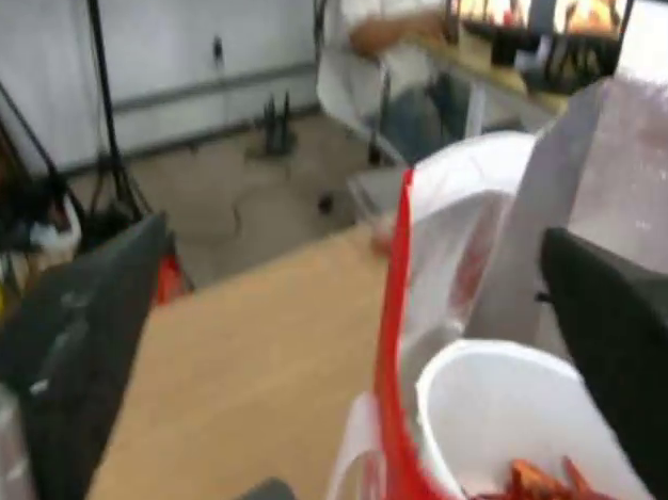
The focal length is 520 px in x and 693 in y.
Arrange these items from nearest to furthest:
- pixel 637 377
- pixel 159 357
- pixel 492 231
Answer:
pixel 637 377 < pixel 492 231 < pixel 159 357

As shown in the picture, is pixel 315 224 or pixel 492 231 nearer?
pixel 492 231

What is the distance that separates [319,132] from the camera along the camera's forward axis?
3331 millimetres

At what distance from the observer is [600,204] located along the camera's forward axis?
0.36m

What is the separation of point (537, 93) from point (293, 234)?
4.629 ft

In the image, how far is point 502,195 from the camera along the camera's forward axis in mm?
317

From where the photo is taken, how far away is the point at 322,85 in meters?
2.07

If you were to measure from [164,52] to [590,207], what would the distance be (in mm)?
2740

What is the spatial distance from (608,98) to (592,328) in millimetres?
277

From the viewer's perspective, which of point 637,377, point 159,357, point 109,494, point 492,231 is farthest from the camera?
point 159,357

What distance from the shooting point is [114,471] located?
48.2 centimetres

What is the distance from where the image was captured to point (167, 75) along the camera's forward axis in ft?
9.19

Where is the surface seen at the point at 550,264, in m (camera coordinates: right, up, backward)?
(0.053, -0.003, -0.131)

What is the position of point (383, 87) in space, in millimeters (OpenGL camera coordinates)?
(179, 448, -1911)

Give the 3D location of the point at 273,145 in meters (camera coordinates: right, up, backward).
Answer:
(-0.365, 0.473, -3.101)

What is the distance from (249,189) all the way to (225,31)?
73.5 cm

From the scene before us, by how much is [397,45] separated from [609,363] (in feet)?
5.57

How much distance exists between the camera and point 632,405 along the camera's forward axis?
0.339 feet

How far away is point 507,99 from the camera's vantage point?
1.29 metres

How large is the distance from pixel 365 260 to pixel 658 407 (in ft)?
2.19

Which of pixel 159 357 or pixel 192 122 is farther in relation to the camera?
pixel 192 122

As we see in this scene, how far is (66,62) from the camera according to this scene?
2550 mm

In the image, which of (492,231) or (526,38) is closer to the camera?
(492,231)
